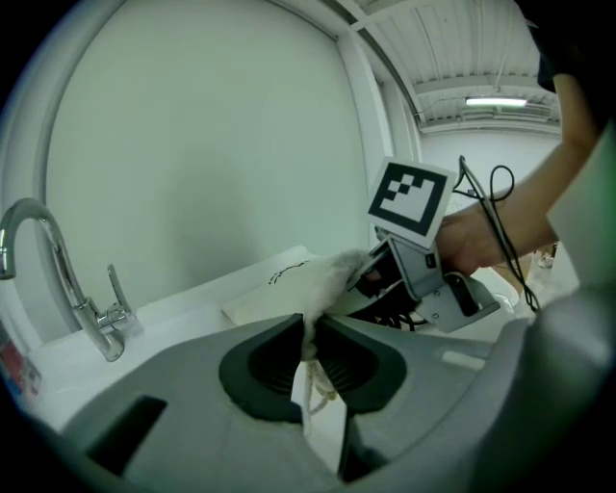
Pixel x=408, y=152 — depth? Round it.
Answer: 141 centimeters.
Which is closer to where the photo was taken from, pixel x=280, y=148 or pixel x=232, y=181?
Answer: Pixel x=232, y=181.
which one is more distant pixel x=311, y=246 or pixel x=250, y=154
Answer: Pixel x=311, y=246.
